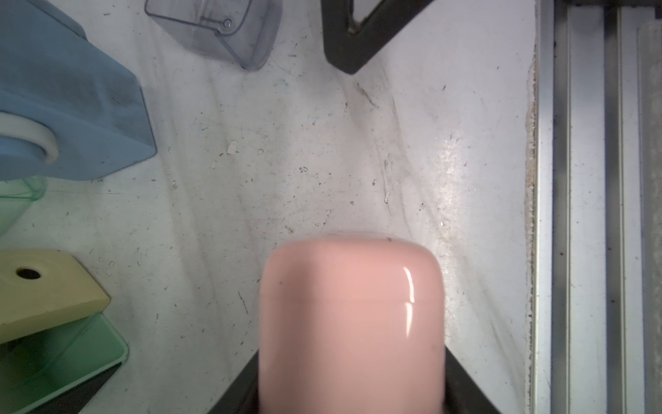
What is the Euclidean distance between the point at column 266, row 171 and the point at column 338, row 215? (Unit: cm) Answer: I'd say 5.0 cm.
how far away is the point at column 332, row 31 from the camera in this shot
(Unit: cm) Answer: About 8.4 cm from the camera.
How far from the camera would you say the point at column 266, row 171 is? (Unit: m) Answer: Its depth is about 0.140 m.
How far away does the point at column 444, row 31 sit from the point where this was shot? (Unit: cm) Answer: Around 14.4 cm.
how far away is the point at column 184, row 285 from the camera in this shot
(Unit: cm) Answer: 13.7 cm, roughly.
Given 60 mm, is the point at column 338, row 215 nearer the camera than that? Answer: No
